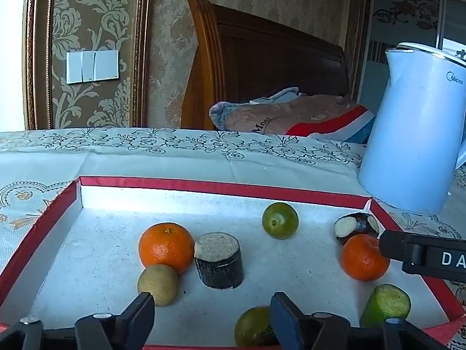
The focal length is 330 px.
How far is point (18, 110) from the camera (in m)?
0.73
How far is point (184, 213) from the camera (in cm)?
33.4
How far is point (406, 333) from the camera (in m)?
0.08
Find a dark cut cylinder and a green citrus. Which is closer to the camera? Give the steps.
Dark cut cylinder: pixel (219, 260), depth ≈ 22.8 cm
Green citrus: pixel (280, 220), depth ≈ 29.8 cm
Compare the depths: 22.8 < 29.8
Answer: dark cut cylinder
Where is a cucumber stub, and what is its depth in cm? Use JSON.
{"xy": [385, 305], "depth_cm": 20.1}
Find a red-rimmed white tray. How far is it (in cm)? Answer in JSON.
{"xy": [34, 235], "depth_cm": 23.0}
